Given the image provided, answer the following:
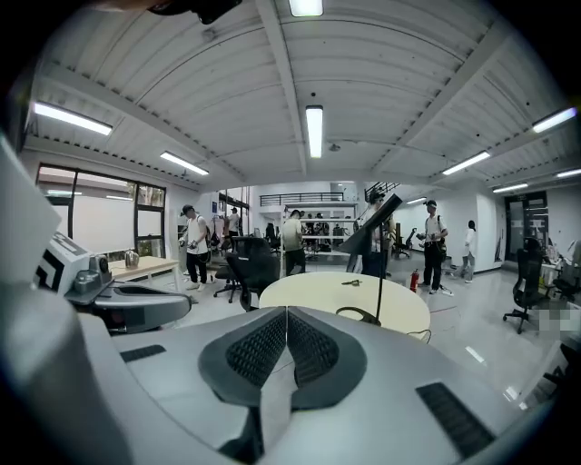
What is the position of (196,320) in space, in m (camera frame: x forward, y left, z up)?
(1.551, 1.277, -1.151)

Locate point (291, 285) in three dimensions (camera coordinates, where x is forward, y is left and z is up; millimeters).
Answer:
(971, -30, -347)

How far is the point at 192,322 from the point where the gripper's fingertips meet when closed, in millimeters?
2187

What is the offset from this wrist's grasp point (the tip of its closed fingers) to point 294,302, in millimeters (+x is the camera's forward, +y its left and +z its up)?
(618, -45, -309)

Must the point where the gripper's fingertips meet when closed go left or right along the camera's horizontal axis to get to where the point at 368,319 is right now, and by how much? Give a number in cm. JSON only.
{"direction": "right", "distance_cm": 36.2}

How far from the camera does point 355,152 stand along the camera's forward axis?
2.579 m

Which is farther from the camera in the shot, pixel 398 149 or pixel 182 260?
pixel 182 260

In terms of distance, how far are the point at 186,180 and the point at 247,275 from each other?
4.646 m

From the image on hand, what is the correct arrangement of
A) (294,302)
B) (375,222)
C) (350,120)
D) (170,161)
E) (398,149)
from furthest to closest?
1. (170,161)
2. (398,149)
3. (350,120)
4. (294,302)
5. (375,222)

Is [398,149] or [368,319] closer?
[368,319]

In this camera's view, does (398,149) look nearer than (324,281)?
No

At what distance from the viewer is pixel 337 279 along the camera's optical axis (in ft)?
3.579

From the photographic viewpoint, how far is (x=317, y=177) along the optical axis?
3727mm

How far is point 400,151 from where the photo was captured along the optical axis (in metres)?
1.930

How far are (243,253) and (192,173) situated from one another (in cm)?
405.2

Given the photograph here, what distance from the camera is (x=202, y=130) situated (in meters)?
1.779

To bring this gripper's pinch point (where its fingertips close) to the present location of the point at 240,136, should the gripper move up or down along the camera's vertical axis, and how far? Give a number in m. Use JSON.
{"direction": "up", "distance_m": 1.925}

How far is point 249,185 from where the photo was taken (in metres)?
4.138

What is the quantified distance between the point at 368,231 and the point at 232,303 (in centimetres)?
232.1

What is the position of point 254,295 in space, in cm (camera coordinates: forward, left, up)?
(121.1, 30.8, -53.8)

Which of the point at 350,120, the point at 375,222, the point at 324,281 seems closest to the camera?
the point at 375,222

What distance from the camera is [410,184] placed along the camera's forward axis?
316.2cm

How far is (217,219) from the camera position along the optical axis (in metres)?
5.053

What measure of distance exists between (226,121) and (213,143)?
0.734 metres

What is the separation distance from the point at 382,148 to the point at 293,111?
2.130 metres

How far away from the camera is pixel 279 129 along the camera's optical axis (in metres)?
2.012

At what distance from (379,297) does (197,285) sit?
3273mm
